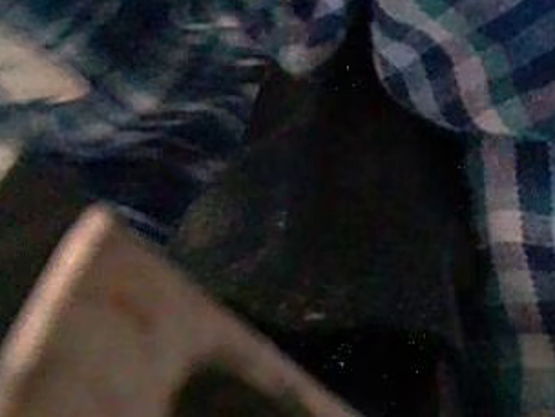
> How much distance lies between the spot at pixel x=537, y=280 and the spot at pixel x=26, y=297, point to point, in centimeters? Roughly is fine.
Approximately 5 cm.
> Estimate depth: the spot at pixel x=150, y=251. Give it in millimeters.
About 48 mm.
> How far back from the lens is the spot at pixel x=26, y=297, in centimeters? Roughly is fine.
It's roughly 4 cm from the lens.
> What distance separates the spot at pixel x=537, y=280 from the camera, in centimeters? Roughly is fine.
Looks like 8 cm.
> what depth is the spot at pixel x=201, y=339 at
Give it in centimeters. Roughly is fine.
About 5 cm.
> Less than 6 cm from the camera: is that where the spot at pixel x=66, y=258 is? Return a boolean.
True
